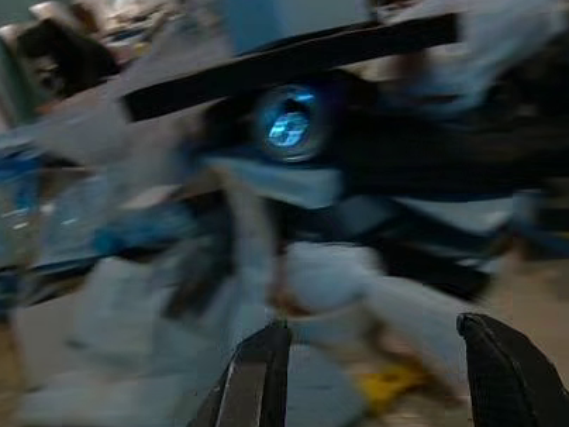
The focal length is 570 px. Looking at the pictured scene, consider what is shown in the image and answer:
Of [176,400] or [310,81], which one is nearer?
[176,400]

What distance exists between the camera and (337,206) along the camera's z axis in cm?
39.7

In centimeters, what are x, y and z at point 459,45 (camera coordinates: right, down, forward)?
(14.1, -13.4, 45.8)

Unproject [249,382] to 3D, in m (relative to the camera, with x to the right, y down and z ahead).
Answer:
(-0.005, 0.026, 0.087)

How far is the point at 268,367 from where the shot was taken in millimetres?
92

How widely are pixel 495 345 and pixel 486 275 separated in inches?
10.39

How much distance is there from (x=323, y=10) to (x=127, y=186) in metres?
0.220

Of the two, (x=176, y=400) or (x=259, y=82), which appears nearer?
(x=176, y=400)

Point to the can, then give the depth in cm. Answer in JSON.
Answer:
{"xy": [292, 120], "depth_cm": 40.7}

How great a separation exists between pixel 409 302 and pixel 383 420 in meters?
0.060

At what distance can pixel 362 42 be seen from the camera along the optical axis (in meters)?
0.390

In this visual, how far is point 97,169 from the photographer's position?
1.820 ft

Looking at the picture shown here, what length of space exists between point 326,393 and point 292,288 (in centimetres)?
8.7

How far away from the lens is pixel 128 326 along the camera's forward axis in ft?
1.191

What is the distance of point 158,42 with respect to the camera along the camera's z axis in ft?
1.710

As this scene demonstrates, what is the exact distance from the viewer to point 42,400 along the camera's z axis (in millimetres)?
336

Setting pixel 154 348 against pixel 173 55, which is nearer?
pixel 154 348

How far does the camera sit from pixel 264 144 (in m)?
0.414
